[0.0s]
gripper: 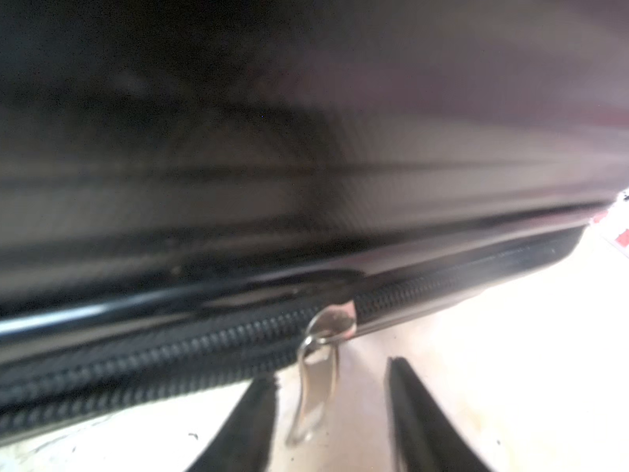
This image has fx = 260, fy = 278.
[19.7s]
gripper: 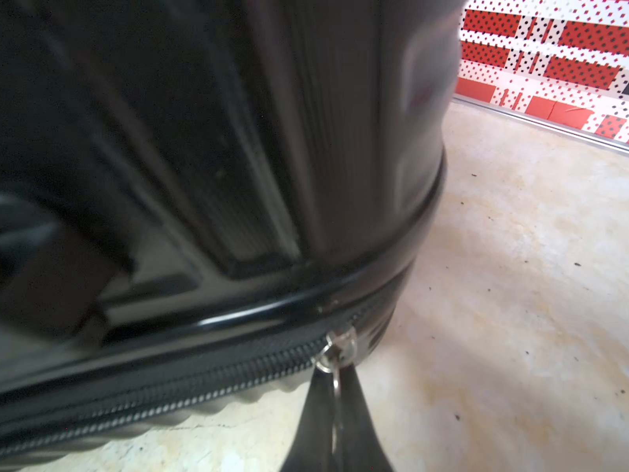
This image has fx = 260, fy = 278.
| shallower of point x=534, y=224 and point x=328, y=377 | point x=328, y=377 |
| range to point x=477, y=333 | 16.7 cm |
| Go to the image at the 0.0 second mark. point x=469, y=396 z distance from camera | 17.6 cm |
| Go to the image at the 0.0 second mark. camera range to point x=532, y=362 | 20.1 cm |
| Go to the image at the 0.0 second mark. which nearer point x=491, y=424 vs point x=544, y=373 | point x=491, y=424 |
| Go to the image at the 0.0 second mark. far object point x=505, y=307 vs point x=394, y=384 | point x=505, y=307 |
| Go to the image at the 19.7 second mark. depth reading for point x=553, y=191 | 23.3 cm |
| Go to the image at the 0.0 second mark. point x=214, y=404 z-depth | 14.3 cm |
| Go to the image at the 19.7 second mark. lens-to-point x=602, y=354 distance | 14.9 cm |
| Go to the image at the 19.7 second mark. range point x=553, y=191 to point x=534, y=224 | 4.9 cm |
